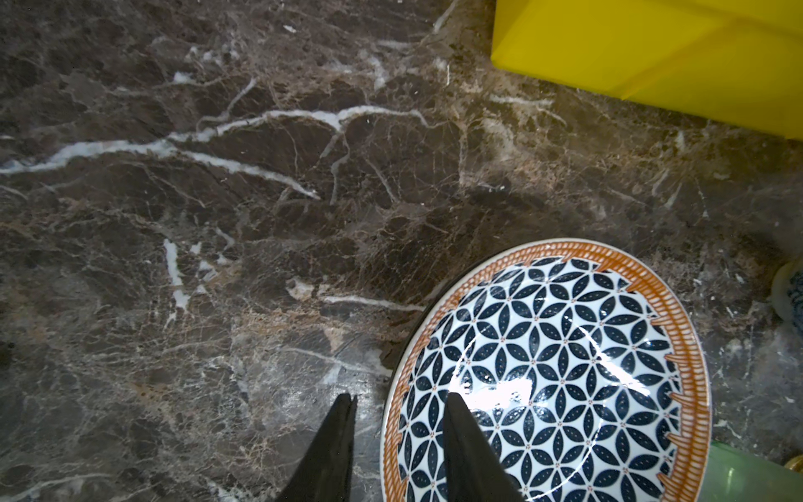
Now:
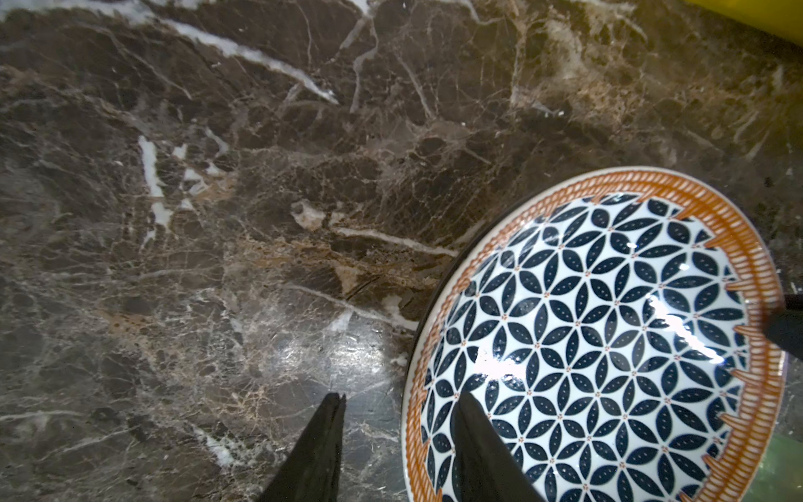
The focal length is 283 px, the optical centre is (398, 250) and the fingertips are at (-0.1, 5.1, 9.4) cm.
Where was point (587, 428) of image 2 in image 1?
[554, 456]
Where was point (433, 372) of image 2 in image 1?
[407, 417]
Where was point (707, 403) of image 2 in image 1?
[655, 425]
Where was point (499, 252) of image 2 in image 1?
[453, 312]
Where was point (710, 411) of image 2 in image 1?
[658, 431]
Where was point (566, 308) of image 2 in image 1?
[522, 349]
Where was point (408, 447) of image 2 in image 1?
[386, 485]
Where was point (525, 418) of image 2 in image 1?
[496, 450]
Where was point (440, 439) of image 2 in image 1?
[419, 475]
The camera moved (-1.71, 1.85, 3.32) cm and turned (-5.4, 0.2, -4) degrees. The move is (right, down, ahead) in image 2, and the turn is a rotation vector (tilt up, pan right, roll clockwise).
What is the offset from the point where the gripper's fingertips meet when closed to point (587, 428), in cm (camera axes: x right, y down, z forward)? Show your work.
Match in image 1: (554, 456)
Lens distortion: small
Corrected for the turn = (554, 456) rotated by (5.4, -0.2, 4) degrees = (530, 427)
Parallax in x = 530 - 587 = -57 px
Pixels from centre = 530 - 398 = 132 px
Depth = (focal length × move right - pixels from centre × move ahead) / parallax = (283 × (-1.71) - 132 × 3.32) / (-57) = (-483.93 - 438.24) / (-57) = -922.17 / (-57) = 16.2 cm
Right of the camera ≈ 10.9 cm
Down from the camera ≈ 9.6 cm
From the fingertips = (right, down, depth) - fingertips = (10.9, 9.6, 16.2) - (-0.1, 5.1, 9.4) = (11.0, 4.5, 6.8) cm
If I closed now, would that point be between the fingertips? no
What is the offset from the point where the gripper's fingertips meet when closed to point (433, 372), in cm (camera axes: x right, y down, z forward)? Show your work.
Match in image 1: (407, 417)
Lens distortion: small
Corrected for the turn = (407, 417) rotated by (5.4, -0.2, 4) degrees = (395, 383)
Parallax in x = 395 - 433 = -38 px
Pixels from centre = 395 - 398 = -3 px
Depth = (focal length × move right - pixels from centre × move ahead) / parallax = (283 × (-1.71) - (-3) × 3.32) / (-38) = (-483.93 - (-9.96)) / (-38) = -473.97 / (-38) = 12.5 cm
Right of the camera ≈ 1.5 cm
Down from the camera ≈ 5.1 cm
From the fingertips = (right, down, depth) - fingertips = (1.5, 5.1, 12.5) - (-0.1, 5.1, 9.4) = (1.6, 0.0, 3.1) cm
If I closed now, would that point be between the fingertips? no
